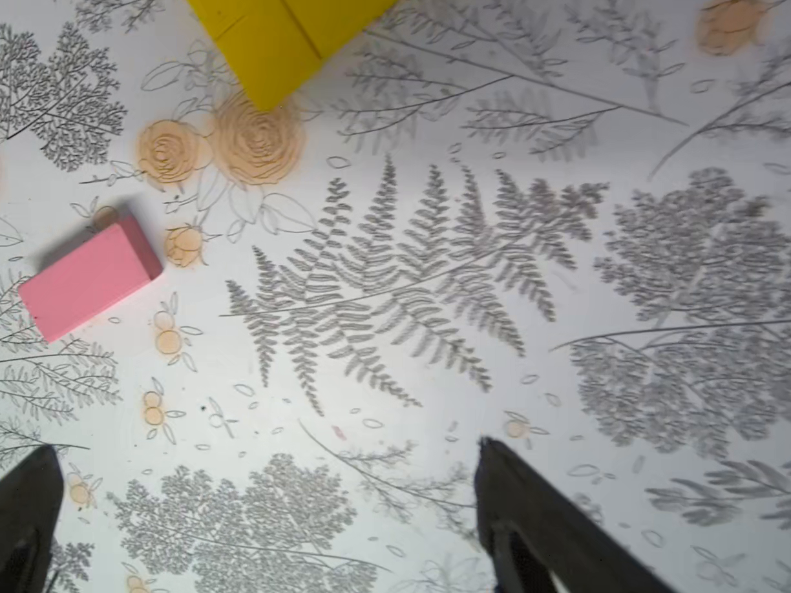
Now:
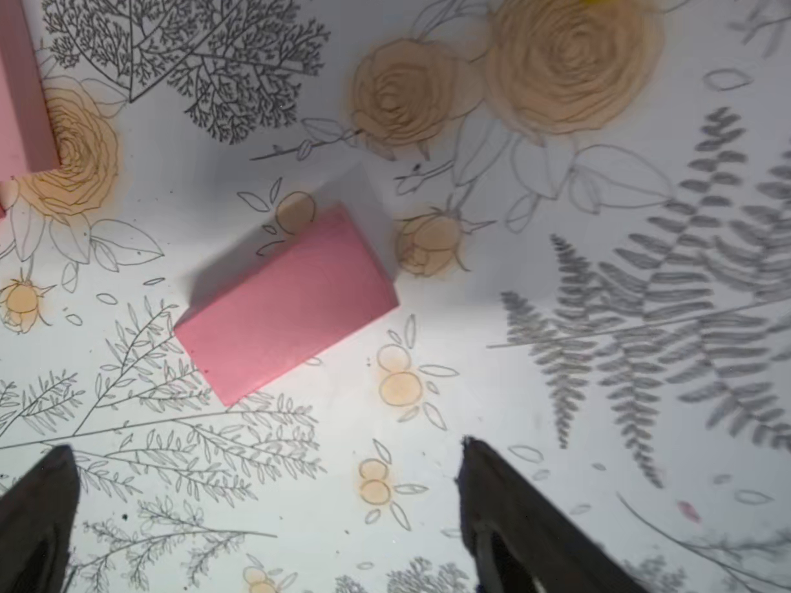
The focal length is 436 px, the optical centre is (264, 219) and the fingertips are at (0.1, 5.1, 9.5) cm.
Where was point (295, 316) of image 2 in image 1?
[91, 284]
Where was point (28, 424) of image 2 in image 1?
out of view
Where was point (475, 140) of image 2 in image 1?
[208, 184]
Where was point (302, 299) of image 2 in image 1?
[95, 272]
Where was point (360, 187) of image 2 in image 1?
[144, 206]
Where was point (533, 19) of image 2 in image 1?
[238, 116]
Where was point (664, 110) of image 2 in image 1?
[308, 176]
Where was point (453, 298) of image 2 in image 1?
[199, 282]
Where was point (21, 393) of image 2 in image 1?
out of view
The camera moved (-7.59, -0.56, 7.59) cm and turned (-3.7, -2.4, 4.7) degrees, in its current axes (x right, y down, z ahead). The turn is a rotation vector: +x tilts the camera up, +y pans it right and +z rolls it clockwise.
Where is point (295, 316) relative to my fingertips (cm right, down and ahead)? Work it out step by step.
In image 1: (91, 284)
Lens distortion: small
Corrected for the turn = (91, 284) rotated by (3.7, 2.4, -4.7) degrees = (118, 268)
Shift in x = 118 - 295 = -177 px
Pixels from centre = 118 - 264 = -146 px
Depth = (focal length · move right - pixels from centre · move ahead) / shift = (436 · (-7.59) - (-146) · 7.59) / (-177) = (-3309.24 - (-1108.14)) / (-177) = -2201.1 / (-177) = 12.4 cm
Right of the camera ≈ 0.9 cm
Down from the camera ≈ 2.6 cm
From the fingertips = (right, down, depth) - fingertips = (0.9, 2.6, 12.4) - (0.1, 5.1, 9.5) = (0.8, -2.5, 2.9) cm
Between the fingers? no
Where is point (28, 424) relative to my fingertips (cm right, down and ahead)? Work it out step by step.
In image 1: out of view, so can't triangulate
Depth ≈ 16.8 cm
Right of the camera ≈ -9.1 cm
Down from the camera ≈ 7.4 cm
From the fingertips = (right, down, depth) - fingertips = (-9.1, 7.4, 16.8) - (0.1, 5.1, 9.5) = (-9.2, 2.3, 7.3) cm
Between the fingers? no
